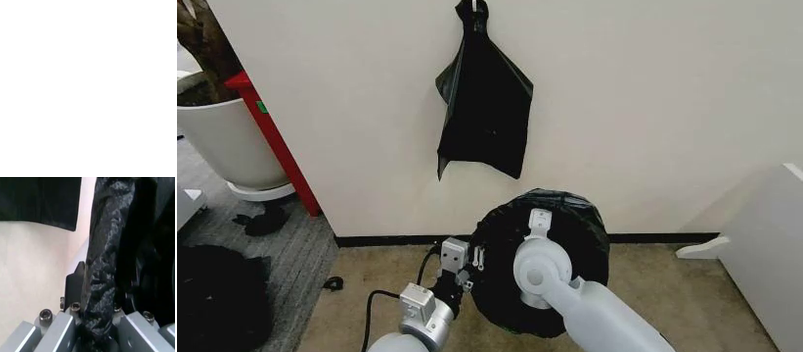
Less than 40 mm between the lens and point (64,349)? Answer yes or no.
No
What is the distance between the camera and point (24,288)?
Roughly 426 mm
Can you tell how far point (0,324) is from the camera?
Roughly 425 mm
